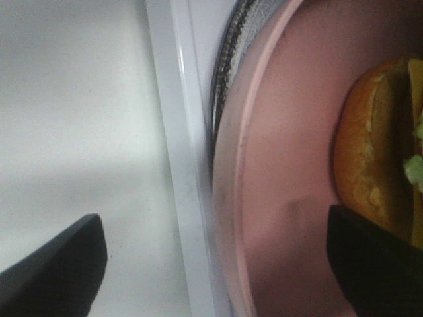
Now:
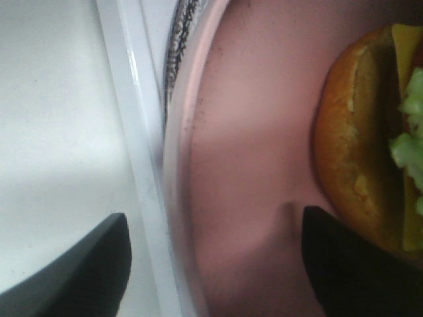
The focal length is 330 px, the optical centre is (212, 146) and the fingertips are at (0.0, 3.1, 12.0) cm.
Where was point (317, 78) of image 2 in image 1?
[338, 98]
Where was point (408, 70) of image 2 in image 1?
[421, 101]
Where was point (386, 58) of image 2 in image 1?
[401, 85]
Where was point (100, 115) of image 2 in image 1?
[142, 124]
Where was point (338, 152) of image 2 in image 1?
[356, 167]
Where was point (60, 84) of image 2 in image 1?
[110, 94]
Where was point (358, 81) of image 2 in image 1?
[376, 105]
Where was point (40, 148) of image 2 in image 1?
[91, 151]
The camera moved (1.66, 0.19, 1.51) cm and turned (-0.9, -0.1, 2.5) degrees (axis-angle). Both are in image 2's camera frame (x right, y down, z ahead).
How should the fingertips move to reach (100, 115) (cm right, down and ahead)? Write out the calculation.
Same point in image 1: (142, 124)
Lens distortion: small
Corrected for the turn = (142, 124) rotated by (0.9, 0.1, -2.5) degrees = (142, 122)
Parallax in x = 142 − 100 = 42 px
Pixels from centre = 142 − 212 = -70 px
Depth = (focal length × move right − pixels from centre × move ahead) ÷ parallax = (330 × 1.66 − (-70) × 1.51) ÷ 42 = (547.8 − (-105.7)) ÷ 42 = 653.5 ÷ 42 = 15.6 cm
Right of the camera = (x − centre x) × depth ÷ focal length = (100 − 212) × 15.6 ÷ 330 = -5.3 cm
Down from the camera = (y − centre y) × depth ÷ focal length = (115 − 146) × 15.6 ÷ 330 = -1.5 cm
From the fingertips = (right, down, depth) − fingertips = (-5.3, -1.5, 15.6) − (0.0, 3.1, 12.0) = (-5.3, -4.6, 3.6) cm
Between the fingers? no
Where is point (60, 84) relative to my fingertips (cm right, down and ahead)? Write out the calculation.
Same point in image 1: (110, 94)
Lens distortion: small
Corrected for the turn = (110, 94) rotated by (0.9, 0.1, -2.5) degrees = (108, 93)
Parallax in x = 108 − 60 = 48 px
Pixels from centre = 108 − 212 = -104 px
Depth = (focal length × move right − pixels from centre × move ahead) ÷ parallax = (330 × 1.66 − (-104) × 1.51) ÷ 48 = (547.8 − (-157.04)) ÷ 48 = 704.84 ÷ 48 = 14.7 cm
Right of the camera = (x − centre x) × depth ÷ focal length = (60 − 212) × 14.7 ÷ 330 = -6.8 cm
Down from the camera = (y − centre y) × depth ÷ focal length = (84 − 146) × 14.7 ÷ 330 = -2.8 cm
From the fingertips = (right, down, depth) − fingertips = (-6.8, -2.8, 14.7) − (0.0, 3.1, 12.0) = (-6.8, -5.9, 2.7) cm
Between the fingers? no
